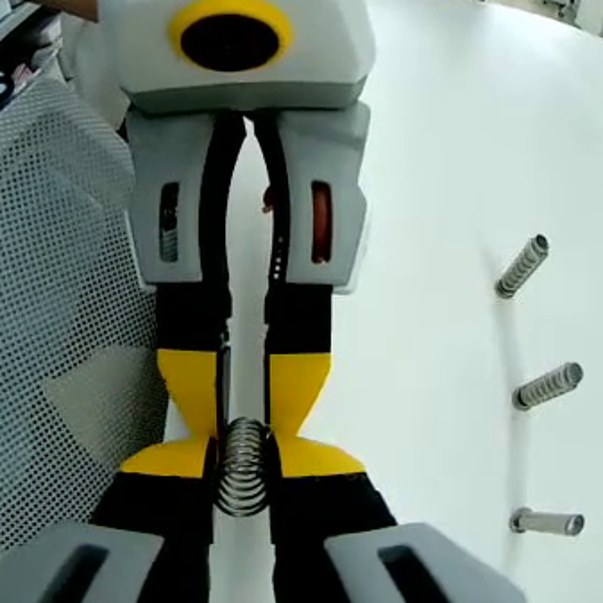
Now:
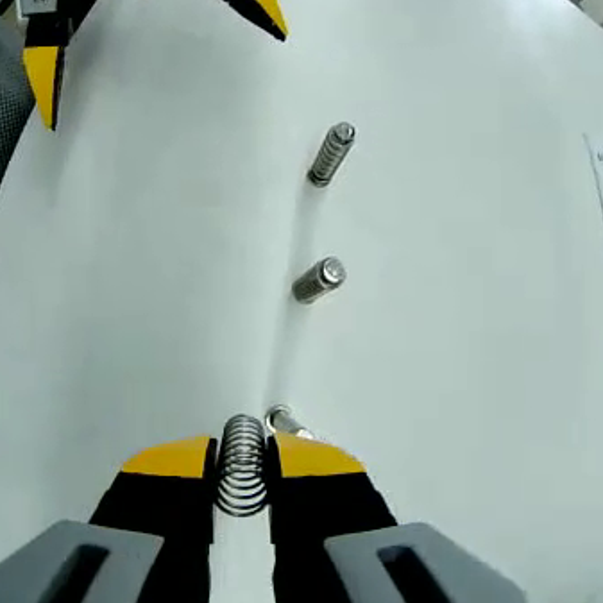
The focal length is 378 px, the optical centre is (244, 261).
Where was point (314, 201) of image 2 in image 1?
[508, 312]
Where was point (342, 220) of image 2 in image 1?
[533, 324]
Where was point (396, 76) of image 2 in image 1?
[520, 170]
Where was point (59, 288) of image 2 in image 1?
hidden
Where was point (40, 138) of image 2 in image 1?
hidden
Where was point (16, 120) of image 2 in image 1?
hidden
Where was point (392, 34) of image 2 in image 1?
[500, 128]
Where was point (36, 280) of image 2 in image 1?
hidden
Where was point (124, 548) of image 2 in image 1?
on the gripper
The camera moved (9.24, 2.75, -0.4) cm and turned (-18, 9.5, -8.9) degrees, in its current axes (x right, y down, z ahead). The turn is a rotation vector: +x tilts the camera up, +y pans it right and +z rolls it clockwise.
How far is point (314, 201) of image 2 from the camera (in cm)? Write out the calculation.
Same point in image 1: (508, 312)
Lens distortion: too large to triangulate
Depth ≈ 24.3 cm
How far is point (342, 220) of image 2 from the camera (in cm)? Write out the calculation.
Same point in image 1: (533, 324)
Lens distortion: too large to triangulate
Depth ≈ 24.1 cm
